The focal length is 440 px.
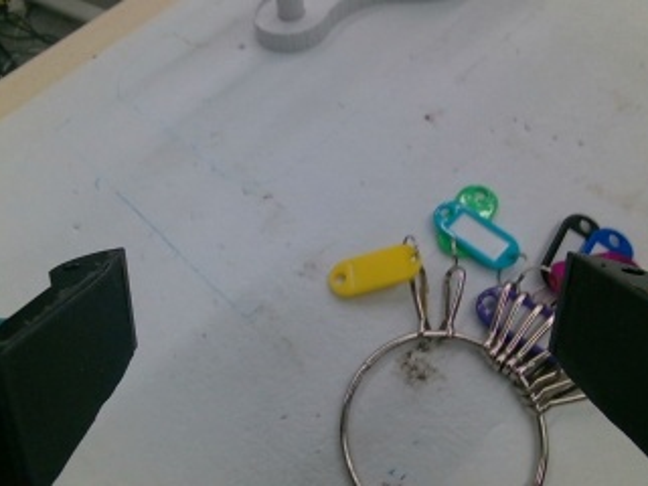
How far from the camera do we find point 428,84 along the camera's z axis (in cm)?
30.2

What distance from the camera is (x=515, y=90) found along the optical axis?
11.57 inches

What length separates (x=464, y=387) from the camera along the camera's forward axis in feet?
0.68

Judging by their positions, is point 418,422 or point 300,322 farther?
point 300,322

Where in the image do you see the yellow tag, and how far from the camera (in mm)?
(375, 270), 228 mm

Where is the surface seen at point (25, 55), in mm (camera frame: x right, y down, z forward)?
(-946, -593, 1326)

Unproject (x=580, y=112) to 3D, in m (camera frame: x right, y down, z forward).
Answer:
(0.158, -0.081, 0.280)

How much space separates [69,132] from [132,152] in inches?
2.29

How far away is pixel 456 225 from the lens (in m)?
0.24

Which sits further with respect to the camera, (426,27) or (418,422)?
(426,27)

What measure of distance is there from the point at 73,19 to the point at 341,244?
1.57 metres

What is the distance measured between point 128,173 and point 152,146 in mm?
25

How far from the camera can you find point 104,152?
29.2 centimetres

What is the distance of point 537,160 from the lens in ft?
0.87

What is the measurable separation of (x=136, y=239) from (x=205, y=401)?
0.11m

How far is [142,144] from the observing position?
0.963ft

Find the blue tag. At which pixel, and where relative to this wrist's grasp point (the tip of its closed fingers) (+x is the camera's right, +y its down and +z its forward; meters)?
(476,235), offset (0.077, -0.011, 0.123)

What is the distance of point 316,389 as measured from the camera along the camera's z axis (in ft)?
0.69
